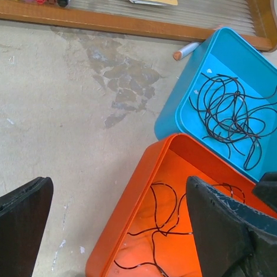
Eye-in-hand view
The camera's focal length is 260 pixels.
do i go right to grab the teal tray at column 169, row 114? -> Yes
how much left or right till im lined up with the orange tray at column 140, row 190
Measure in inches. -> Should be 0.7 in right.
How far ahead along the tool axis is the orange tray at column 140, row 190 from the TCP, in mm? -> Around 55 mm to go.
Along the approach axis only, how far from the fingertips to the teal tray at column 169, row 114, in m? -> The teal tray at column 169, row 114 is 0.151 m ahead.
